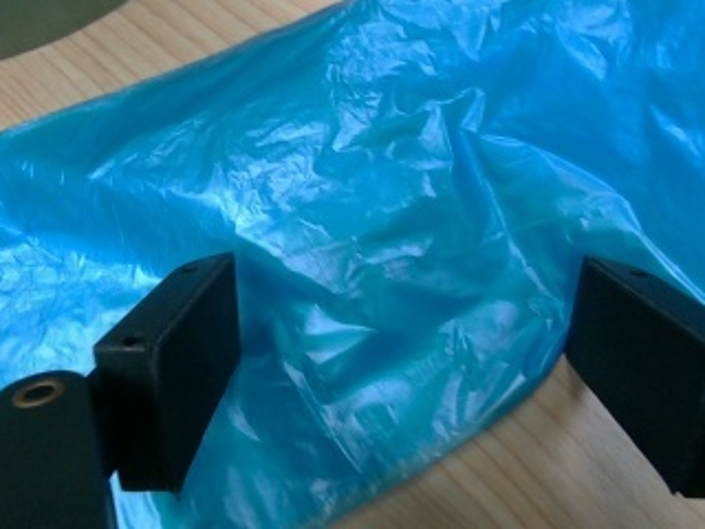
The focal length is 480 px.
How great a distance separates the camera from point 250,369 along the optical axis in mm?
104

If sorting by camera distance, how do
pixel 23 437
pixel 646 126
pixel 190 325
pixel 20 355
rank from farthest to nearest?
pixel 646 126 > pixel 20 355 > pixel 190 325 > pixel 23 437

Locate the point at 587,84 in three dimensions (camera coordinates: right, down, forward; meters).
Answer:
(0.065, -0.050, 0.131)

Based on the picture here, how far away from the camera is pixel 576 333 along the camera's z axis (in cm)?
9.8

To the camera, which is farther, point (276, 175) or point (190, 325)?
point (276, 175)

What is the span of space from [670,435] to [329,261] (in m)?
0.069

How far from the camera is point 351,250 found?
0.356ft

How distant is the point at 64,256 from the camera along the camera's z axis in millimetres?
117

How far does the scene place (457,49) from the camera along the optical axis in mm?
134

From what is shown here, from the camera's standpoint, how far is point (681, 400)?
0.228 ft

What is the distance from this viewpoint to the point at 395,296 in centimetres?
10.4

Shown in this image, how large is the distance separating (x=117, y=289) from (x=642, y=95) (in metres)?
0.145

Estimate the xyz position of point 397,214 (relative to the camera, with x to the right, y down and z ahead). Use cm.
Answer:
(1.1, -1.2, 11.3)

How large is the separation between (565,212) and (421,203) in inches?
1.30

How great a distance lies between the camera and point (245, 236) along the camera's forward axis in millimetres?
109

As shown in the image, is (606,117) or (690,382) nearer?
(690,382)

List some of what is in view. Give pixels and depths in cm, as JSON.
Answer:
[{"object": "blue bag", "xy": [386, 221], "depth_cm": 11.2}]

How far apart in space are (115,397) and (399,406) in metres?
0.053
